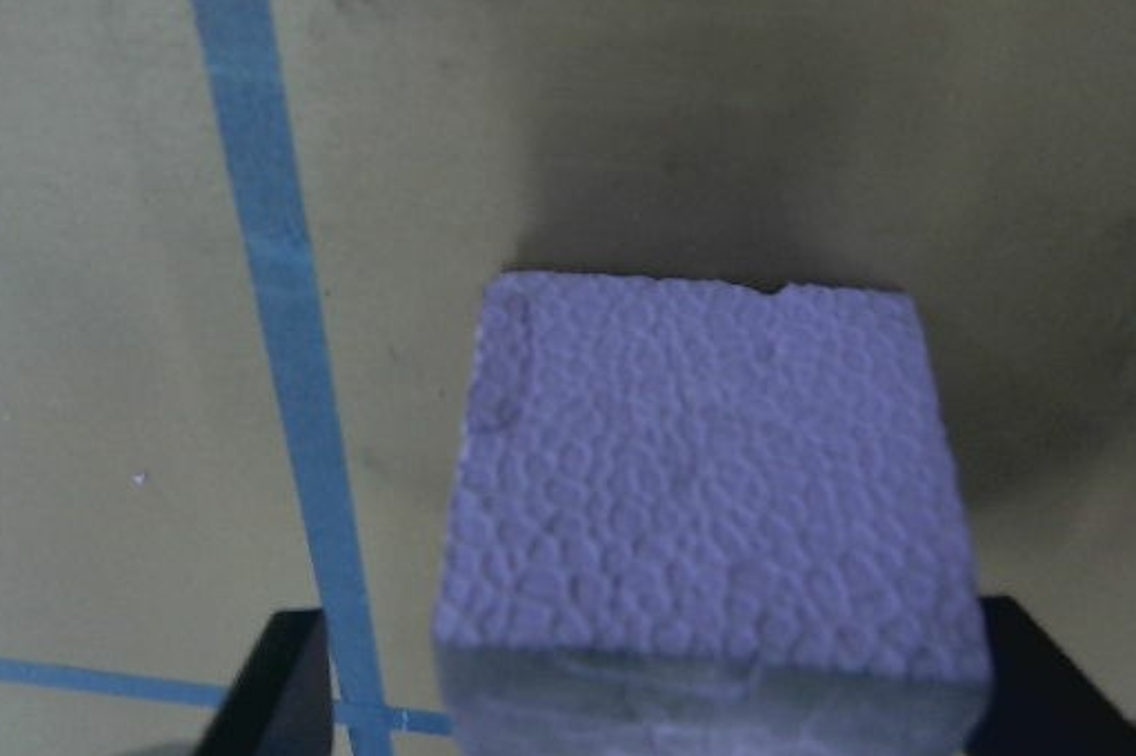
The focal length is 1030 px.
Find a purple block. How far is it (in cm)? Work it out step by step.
Position in the image: (710, 496)
Endpoints: (451, 525), (964, 519)
Size in pixels = √((964 - 451)² + (525 - 519)²) = 513 px
Physical size ≈ 5.6 cm
Depth = focal length · physical size / size in pixels = 1030 · 5.6 / 513 = 11.2 cm
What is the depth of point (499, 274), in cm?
15.0
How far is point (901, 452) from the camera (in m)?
0.120
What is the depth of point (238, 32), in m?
0.130
